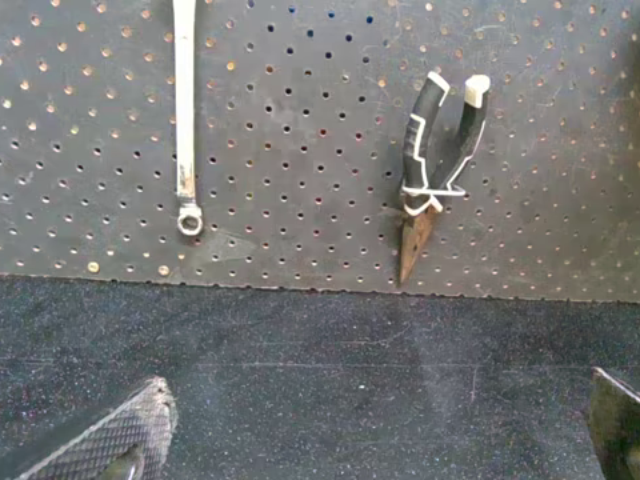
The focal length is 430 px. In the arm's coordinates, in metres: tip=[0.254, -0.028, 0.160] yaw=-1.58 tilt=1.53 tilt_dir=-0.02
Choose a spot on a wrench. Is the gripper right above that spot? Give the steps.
Wrench: at (186, 227)
Going straight down, the gripper lands: below the picture
Offset right in the picture ≈ -0.142 m
Offset up in the picture ≈ 0.220 m
Picture right, in the arm's axes = (cos(yaw), sin(yaw)) = (cos(-1.58), sin(-1.58)) = (-0.009, -1.000)
Picture up, in the arm's axes = (-sin(yaw), cos(yaw)) = (1.000, -0.009)
Move = offset right · picture right + offset up · picture up = -0.142 · (-0.009, -1.000) + 0.220 · (1.000, -0.009) = (0.221, 0.140) m
New position = tip + move = (0.254, -0.028) + (0.221, 0.140) = (0.475, 0.112) m
Length of the move = √(0.221² + 0.140²) = 0.262 m
Lined up (within 0.02 m)? 0.262 ≥ 0.02, so no
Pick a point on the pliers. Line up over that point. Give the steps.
Pliers: at (432, 174)
Going straight down, the gripper lands: below the picture
Offset right in the picture ≈ 0.038 m
Offset up in the picture ≈ 0.243 m
Picture right, in the arm's axes = (cos(yaw), sin(yaw)) = (cos(-1.58), sin(-1.58)) = (-0.009, -1.000)
Picture up, in the arm's axes = (-sin(yaw), cos(yaw)) = (1.000, -0.009)
Move = offset right · picture right + offset up · picture up = 0.038 · (-0.009, -1.000) + 0.243 · (1.000, -0.009) = (0.243, -0.040) m
New position = tip + move = (0.254, -0.028) + (0.243, -0.040) = (0.497, -0.068) m
Length of the move = √(0.243² + (-0.040)²) = 0.246 m
Lined up already (within 0.02 m)? 0.246 ≥ 0.02, so no
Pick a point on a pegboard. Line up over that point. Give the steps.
Pegboard: at (634, 180)
Going straight down, the gripper lands: below the picture
Offset right in the picture ≈ 0.208 m
Offset up in the picture ≈ 0.282 m
Picture right, in the arm's axes = (cos(yaw), sin(yaw)) = (cos(-1.58), sin(-1.58)) = (-0.009, -1.000)
Picture up, in the arm's axes = (-sin(yaw), cos(yaw)) = (1.000, -0.009)
Move = offset right · picture right + offset up · picture up = 0.208 · (-0.009, -1.000) + 0.282 · (1.000, -0.009) = (0.280, -0.211) m
New position = tip + move = (0.254, -0.028) + (0.280, -0.211) = (0.534, -0.239) m
Length of the move = √(0.280² + (-0.211)²) = 0.351 m
Lined up already (within 0.02 m)? 0.351 ≥ 0.02, so no
